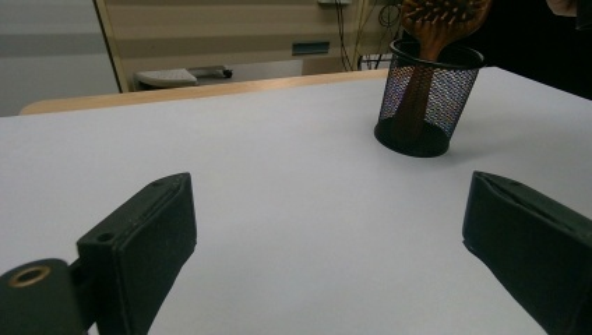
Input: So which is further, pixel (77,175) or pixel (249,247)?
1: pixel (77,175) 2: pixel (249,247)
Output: 1
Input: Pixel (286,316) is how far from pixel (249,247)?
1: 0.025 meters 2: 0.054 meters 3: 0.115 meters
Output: 2
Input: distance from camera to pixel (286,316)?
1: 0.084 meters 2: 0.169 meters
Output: 2
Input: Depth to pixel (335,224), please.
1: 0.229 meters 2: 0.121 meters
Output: 1
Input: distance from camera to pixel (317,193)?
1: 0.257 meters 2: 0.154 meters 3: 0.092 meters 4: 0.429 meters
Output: 1
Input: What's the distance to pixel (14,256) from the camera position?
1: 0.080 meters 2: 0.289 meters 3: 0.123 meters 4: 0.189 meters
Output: 4
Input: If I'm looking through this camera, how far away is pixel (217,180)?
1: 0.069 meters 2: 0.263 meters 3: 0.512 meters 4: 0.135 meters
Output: 2
